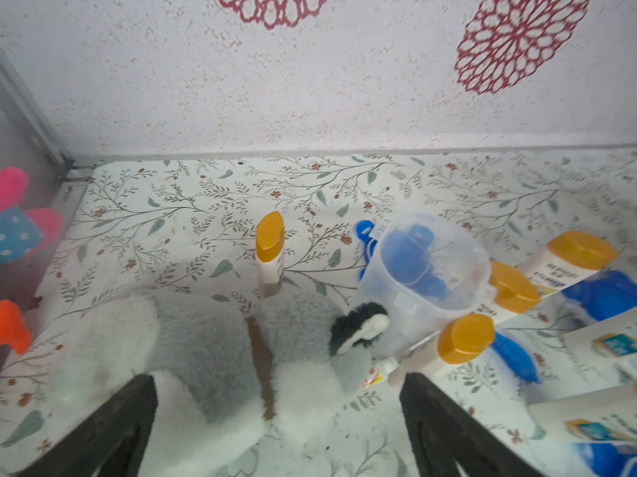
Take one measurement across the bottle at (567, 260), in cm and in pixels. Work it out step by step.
True size ≈ 4.3 cm
Endpoints: (554, 238), (579, 280)
Size in pixels = sqrt((579 - 554)^2 + (280 - 238)^2) = 49 px
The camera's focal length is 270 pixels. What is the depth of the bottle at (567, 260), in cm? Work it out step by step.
Distance from the camera = focal length * true size / size in pixels = 270 * 4.3 / 49 = 23.7 cm
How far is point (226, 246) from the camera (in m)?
0.355
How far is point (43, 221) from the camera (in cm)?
31.8
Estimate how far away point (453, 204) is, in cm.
39.9
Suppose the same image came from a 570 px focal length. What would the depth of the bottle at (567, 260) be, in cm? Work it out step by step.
Distance from the camera = focal length * true size / size in pixels = 570 * 4.3 / 49 = 50.0 cm
